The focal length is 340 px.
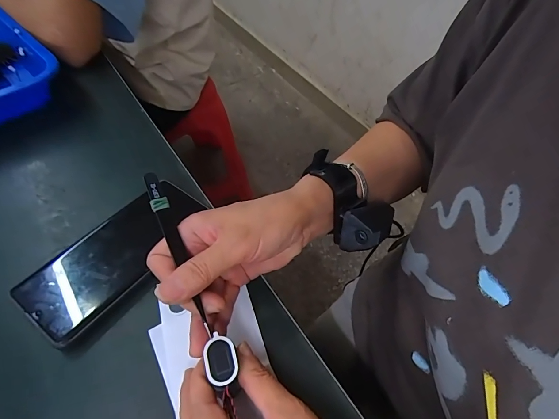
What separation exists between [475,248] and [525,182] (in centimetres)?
5.4

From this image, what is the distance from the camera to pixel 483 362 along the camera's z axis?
21.8cm

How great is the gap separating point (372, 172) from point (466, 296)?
0.151 meters

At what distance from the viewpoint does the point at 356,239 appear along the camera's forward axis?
10.43 inches

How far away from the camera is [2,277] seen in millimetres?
310

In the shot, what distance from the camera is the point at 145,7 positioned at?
2.144 ft

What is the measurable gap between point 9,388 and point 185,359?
0.123 metres

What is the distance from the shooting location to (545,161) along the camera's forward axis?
0.185 m

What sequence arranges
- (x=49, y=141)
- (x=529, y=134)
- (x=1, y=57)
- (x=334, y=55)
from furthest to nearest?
(x=334, y=55)
(x=1, y=57)
(x=49, y=141)
(x=529, y=134)

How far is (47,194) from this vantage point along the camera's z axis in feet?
1.183

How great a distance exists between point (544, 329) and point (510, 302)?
0.072 ft

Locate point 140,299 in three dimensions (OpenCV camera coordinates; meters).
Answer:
(-0.115, 0.076, 0.289)

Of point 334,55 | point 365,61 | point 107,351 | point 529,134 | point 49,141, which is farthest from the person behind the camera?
point 334,55

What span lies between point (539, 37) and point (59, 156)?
1.489 ft

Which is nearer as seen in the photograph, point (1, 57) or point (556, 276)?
point (556, 276)

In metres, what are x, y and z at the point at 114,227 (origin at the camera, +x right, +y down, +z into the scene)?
(-0.151, 0.017, 0.320)

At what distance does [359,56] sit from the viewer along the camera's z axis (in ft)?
3.829

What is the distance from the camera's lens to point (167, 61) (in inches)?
29.58

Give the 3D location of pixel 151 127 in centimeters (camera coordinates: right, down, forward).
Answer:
(-15.7, -10.2, 42.7)

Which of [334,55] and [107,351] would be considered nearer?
[107,351]

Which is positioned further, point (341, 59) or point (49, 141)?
point (341, 59)

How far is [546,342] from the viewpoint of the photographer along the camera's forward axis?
0.179m

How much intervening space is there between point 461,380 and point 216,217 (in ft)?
0.715
